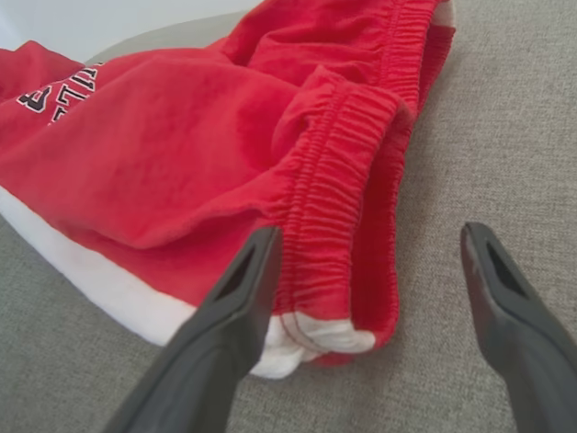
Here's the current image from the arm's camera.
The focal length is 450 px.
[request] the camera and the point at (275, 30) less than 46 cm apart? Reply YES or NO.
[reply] YES.
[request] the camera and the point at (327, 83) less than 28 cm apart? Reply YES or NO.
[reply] YES.
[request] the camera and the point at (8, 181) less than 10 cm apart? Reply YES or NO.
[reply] NO.
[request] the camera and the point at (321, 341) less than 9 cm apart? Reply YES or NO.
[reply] NO.
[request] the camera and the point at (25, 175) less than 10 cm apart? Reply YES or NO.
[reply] NO.
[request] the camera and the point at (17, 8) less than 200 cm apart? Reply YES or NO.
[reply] YES.
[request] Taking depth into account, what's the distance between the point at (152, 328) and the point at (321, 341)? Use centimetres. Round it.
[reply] About 8 cm.
